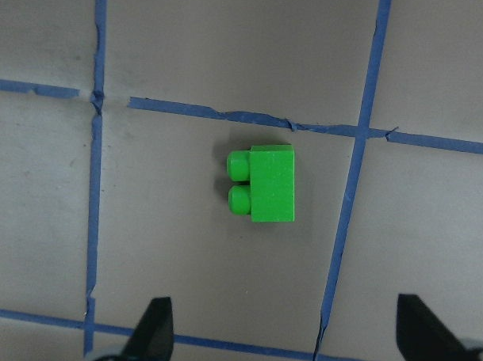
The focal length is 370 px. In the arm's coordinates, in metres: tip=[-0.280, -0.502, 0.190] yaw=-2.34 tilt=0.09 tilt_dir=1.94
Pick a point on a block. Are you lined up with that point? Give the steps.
Block: at (265, 168)
Spot straight below the gripper: (277, 208)
Error right in the image ≈ -0.009 m
Error up in the image ≈ 0.036 m
Image right, in the arm's axes = (cos(yaw), sin(yaw)) = (cos(-2.34), sin(-2.34)) = (-0.696, -0.718)
Image up, in the arm's axes = (-sin(yaw), cos(yaw)) = (0.718, -0.696)
Move = error right × image right + error up × image up = -0.009 × (-0.696, -0.718) + 0.036 × (0.718, -0.696) = (0.032, -0.019) m
New position = tip + move = (-0.280, -0.502) + (0.032, -0.019) = (-0.248, -0.521) m
Length of the move = √(0.032² + (-0.019)²) = 0.037 m
Lined up (within 0.02 m)? 0.037 ≥ 0.02, so no
